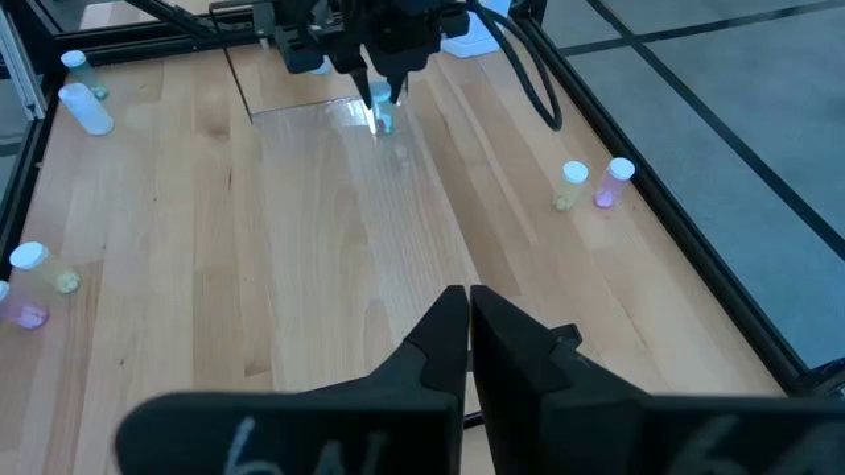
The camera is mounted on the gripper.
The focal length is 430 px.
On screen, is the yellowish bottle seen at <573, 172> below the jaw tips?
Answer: No.
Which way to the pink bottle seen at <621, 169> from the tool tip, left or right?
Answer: Right, I think.
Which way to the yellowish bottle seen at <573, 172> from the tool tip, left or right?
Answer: Right, I think.
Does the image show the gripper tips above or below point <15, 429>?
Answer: The gripper tips appear above point <15, 429> in the image.
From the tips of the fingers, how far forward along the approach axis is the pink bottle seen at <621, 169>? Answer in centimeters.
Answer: 36.7 centimeters ahead.
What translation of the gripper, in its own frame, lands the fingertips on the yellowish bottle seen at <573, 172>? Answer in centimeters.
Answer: It's 15.3 centimeters right, 4.5 centimeters down and 36.2 centimeters forward in the gripper's frame.
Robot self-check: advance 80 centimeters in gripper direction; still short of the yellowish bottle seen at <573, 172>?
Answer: no
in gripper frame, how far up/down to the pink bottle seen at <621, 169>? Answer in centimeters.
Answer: In the end effector's frame, the vertical correction needed to align with the pink bottle seen at <621, 169> is 4.3 centimeters down.
